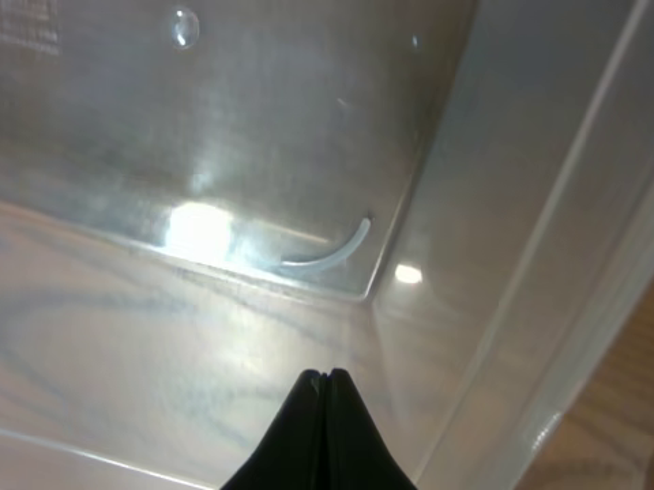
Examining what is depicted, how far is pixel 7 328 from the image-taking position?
18.8 centimetres

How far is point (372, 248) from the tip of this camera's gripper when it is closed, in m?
0.077

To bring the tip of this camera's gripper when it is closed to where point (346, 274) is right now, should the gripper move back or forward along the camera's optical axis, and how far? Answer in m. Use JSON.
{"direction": "forward", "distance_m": 0.071}

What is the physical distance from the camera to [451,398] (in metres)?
0.181

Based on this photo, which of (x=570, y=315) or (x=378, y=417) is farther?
(x=378, y=417)

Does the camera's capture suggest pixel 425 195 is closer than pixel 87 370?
Yes

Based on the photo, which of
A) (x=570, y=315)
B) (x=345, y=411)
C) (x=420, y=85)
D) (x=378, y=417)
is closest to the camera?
(x=345, y=411)

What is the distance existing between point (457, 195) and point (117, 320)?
5.64 inches

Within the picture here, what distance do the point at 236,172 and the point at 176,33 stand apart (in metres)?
0.048

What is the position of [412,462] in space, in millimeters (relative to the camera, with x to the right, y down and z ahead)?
(37, 95, 194)

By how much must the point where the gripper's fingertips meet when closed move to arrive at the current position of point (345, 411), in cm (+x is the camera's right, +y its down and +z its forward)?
(0.5, -0.7, -2.2)

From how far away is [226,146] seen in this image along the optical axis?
153 mm

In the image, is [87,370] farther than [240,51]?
Yes

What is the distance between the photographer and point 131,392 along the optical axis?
7.64 inches

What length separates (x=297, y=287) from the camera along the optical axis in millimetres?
170

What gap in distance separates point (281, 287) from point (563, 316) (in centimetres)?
10.6

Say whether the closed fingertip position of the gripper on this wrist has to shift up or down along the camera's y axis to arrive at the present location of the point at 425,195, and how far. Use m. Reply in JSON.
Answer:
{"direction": "up", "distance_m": 0.052}

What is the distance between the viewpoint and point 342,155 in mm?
151

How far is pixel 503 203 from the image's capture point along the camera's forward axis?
0.152m

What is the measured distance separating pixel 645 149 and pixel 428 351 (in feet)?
0.332

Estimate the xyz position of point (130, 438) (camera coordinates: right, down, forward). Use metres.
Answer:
(-0.092, 0.090, 0.203)

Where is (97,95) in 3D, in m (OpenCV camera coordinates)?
(-0.080, -0.052, 0.151)

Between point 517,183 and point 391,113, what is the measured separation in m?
0.049

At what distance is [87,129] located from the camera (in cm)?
15.5

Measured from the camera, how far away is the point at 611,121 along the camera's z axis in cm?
14.1

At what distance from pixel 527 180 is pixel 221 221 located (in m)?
0.108

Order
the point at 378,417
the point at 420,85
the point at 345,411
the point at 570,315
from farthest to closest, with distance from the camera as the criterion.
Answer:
the point at 378,417 > the point at 570,315 > the point at 420,85 > the point at 345,411
